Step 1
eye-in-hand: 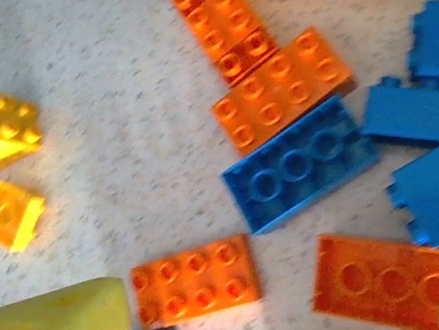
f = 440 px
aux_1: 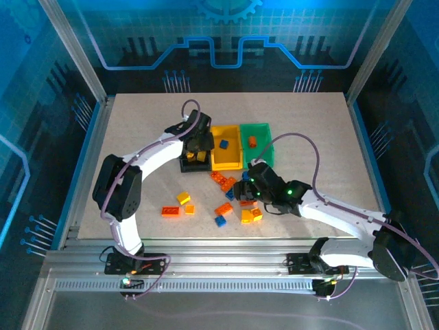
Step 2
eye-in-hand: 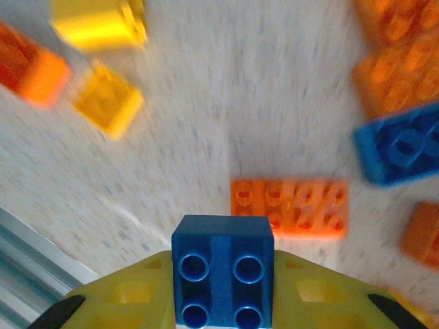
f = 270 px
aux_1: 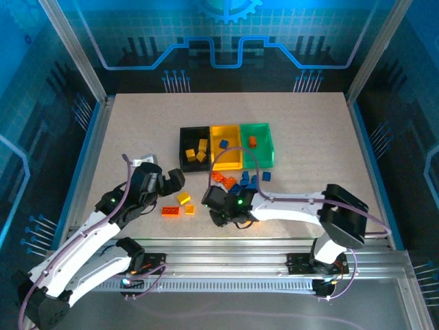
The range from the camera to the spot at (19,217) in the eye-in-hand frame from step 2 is 17.8 cm.
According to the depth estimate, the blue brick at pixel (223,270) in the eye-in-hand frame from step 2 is 8.0 cm from the camera.
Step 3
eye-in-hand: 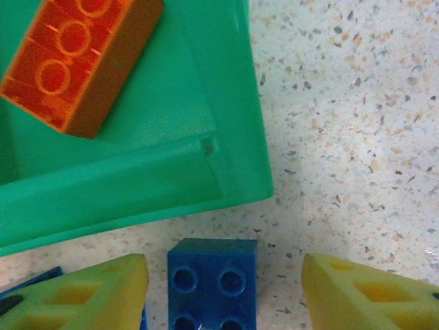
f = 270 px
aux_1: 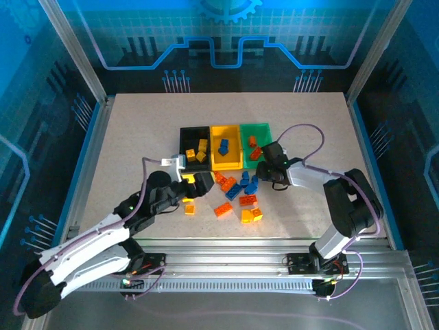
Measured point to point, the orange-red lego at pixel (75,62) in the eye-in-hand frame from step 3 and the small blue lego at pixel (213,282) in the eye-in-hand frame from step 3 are 9.4 cm apart.
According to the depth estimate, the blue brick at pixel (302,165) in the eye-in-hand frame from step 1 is 19.1 cm from the camera.
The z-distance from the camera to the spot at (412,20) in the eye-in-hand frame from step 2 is 12.9 cm.
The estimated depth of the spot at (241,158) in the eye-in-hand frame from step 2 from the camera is 15.9 cm.
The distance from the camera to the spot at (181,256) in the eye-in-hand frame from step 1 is 22.4 cm.
